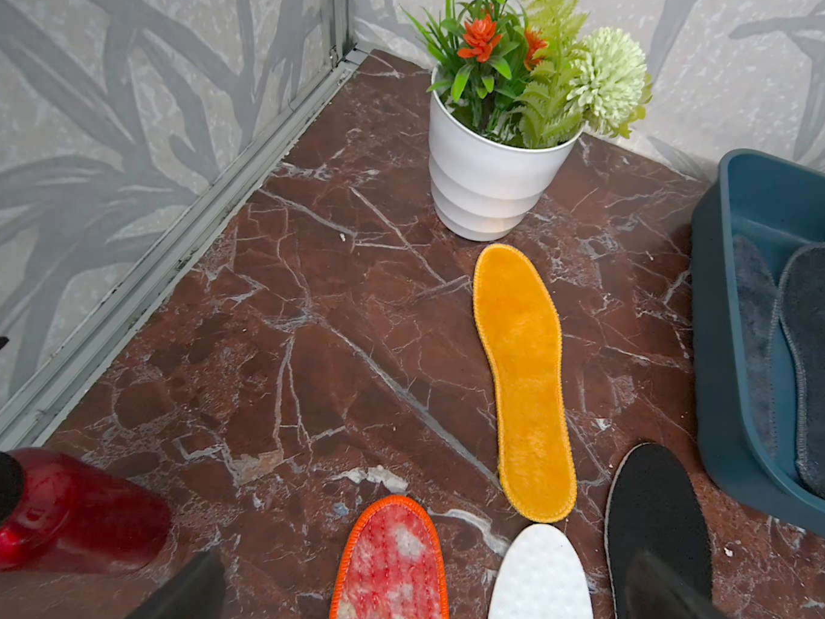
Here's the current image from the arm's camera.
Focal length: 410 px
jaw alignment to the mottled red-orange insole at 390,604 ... left by 2.5 cm, then down by 16.1 cm
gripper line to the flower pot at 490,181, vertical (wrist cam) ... up by 5.2 cm
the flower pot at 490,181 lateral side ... right
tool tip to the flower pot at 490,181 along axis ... 28.3 cm
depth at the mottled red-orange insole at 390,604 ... 25.4 cm
